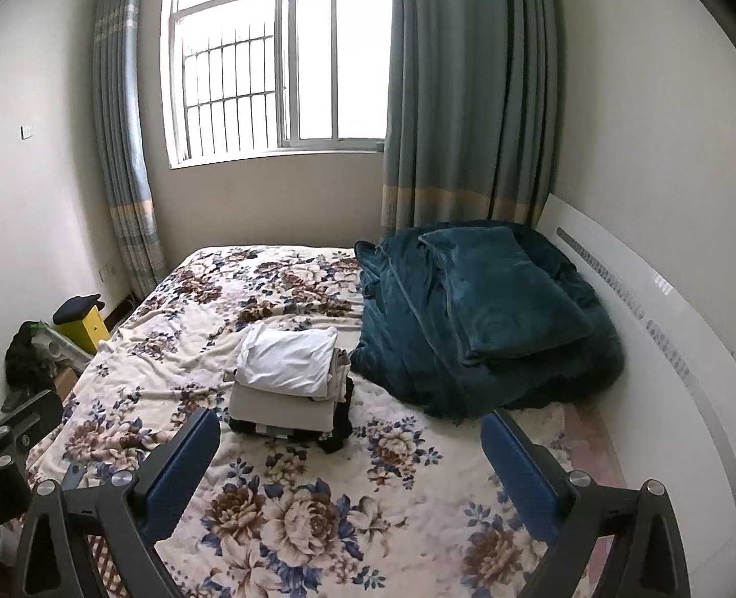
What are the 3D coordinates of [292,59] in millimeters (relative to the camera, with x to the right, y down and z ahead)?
(-398, -1373, 1353)

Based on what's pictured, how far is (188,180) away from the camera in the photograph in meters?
1.707

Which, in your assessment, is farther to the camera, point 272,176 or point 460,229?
point 272,176

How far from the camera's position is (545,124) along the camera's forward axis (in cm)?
125.2

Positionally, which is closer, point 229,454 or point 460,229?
point 229,454

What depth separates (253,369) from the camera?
666 millimetres

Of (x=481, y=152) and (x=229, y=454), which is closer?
(x=229, y=454)

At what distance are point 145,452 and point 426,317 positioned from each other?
897mm

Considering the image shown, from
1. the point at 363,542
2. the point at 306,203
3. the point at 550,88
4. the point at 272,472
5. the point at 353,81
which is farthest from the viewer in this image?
the point at 306,203

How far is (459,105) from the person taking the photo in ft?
4.167

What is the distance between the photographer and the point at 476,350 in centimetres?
77.5

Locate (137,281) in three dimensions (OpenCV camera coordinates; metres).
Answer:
(-1.733, -0.166, 1.895)

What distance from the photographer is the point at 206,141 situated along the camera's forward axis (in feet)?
5.763

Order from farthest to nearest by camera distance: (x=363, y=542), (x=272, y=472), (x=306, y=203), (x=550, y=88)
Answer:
1. (x=306, y=203)
2. (x=550, y=88)
3. (x=272, y=472)
4. (x=363, y=542)

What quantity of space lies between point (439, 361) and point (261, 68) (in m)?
1.904

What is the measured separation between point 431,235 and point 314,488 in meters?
1.013

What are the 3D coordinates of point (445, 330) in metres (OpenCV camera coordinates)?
(0.220, 0.089, 0.870)

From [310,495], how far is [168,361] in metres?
0.667

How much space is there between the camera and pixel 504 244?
3.586 ft

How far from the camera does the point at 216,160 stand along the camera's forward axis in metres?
1.656

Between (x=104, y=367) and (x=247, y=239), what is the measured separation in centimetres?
126.7

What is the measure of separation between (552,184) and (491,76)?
2.126 feet

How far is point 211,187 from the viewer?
1733 mm
